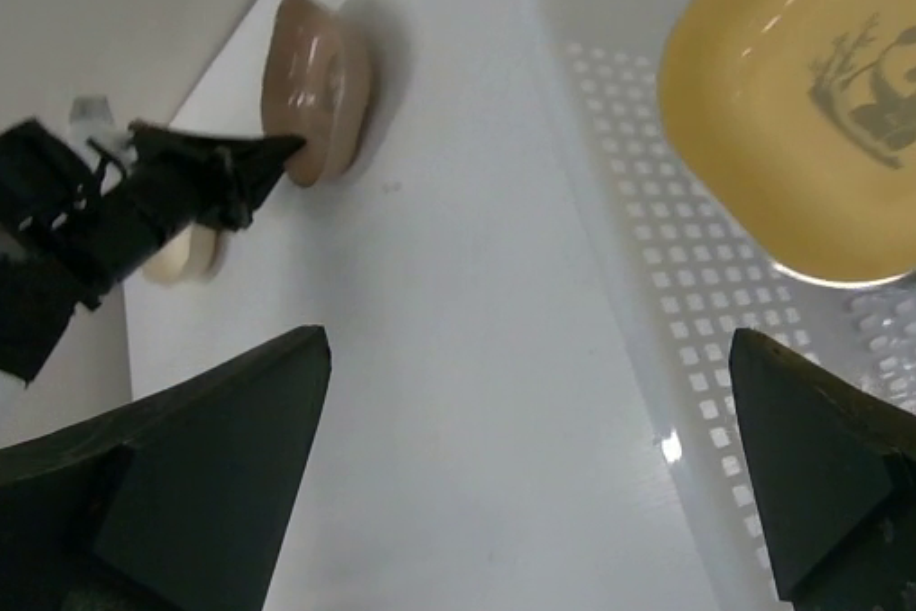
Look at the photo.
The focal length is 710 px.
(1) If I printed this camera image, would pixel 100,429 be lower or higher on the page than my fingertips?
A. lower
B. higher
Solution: A
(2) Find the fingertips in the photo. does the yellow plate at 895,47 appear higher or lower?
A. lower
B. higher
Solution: B
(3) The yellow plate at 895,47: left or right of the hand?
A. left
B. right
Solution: B
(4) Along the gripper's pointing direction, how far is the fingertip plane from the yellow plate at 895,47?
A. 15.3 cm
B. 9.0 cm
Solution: A
